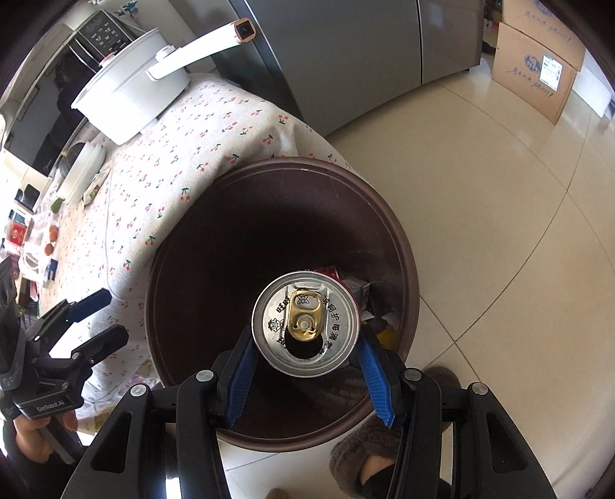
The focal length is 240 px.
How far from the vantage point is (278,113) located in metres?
0.201

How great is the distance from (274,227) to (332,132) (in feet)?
1.346

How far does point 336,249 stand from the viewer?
1.113ft

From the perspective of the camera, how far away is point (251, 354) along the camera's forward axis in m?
0.099

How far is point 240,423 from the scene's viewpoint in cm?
16.5

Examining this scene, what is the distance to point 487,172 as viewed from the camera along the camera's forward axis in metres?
0.415

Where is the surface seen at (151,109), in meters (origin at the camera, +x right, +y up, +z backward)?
(-0.288, 0.294, -0.286)

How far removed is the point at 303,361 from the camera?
96 millimetres

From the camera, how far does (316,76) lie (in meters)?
0.349

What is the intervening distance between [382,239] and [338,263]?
210mm

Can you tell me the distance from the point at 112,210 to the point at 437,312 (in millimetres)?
566

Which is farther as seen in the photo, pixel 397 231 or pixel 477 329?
pixel 477 329

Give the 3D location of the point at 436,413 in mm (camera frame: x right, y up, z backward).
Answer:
(38, -43, -54)

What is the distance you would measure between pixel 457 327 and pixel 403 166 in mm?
365

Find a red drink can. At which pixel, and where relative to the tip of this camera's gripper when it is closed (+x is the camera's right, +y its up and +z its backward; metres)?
[306, 326], offset (-0.002, 0.013, 0.033)

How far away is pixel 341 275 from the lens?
0.406m

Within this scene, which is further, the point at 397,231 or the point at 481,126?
the point at 481,126

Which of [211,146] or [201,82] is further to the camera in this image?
[201,82]
